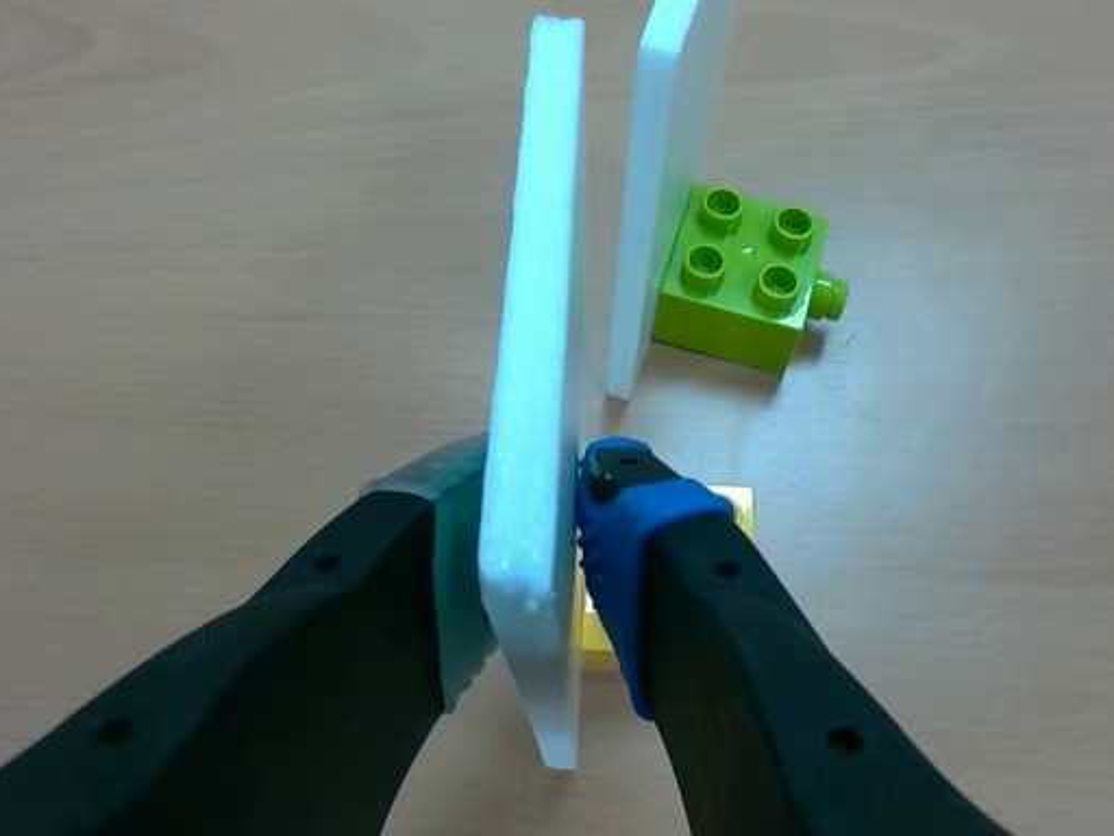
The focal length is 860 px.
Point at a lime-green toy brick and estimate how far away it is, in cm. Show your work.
Position in the image: (743, 288)
Opposite edges: (733, 359), (778, 202)
Apparent span = sqrt((778 - 733)^2 + (359 - 202)^2) = 163 px
Actual span ≈ 3.8 cm
Depth = focal length * actual span / apparent span = 860 * 3.8 / 163 = 20.0 cm
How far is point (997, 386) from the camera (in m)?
0.204
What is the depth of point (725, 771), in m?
0.075
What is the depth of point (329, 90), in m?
0.238
